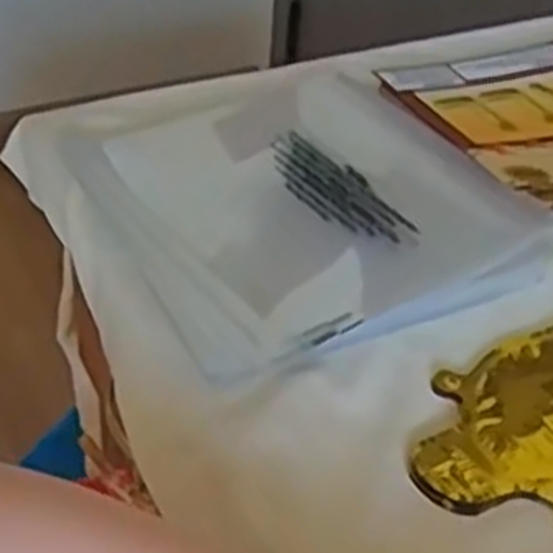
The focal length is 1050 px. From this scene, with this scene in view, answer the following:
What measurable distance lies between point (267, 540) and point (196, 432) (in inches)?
3.06

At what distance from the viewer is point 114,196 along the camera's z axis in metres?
0.584

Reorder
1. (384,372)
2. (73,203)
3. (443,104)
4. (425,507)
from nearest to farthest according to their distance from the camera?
(425,507), (384,372), (73,203), (443,104)

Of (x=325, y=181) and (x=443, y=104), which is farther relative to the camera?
(x=443, y=104)

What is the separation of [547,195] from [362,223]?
11.7cm

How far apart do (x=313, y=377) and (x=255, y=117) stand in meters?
0.227

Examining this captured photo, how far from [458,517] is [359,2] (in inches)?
64.77

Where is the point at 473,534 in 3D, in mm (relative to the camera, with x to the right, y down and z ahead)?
(83, 108, 439)

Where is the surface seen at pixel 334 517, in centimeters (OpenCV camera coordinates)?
(2.4, 10.0, 43.3)

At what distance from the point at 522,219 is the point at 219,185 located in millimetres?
175

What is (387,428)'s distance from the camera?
1.570ft

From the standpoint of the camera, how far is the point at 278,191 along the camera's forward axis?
1.977 ft

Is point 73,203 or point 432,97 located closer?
point 73,203

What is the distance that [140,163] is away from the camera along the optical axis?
1.988 ft

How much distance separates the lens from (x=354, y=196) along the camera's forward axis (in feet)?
1.991

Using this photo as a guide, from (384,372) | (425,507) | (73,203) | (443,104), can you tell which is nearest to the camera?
(425,507)

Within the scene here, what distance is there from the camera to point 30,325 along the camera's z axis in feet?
6.214

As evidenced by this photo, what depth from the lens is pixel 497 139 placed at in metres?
0.662

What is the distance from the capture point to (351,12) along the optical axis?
198.3cm

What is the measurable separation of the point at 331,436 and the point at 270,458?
0.099ft

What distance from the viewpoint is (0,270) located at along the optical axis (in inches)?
73.52

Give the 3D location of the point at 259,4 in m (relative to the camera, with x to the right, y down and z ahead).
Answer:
(-0.036, -0.577, 2.226)

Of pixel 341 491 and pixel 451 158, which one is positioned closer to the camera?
pixel 341 491
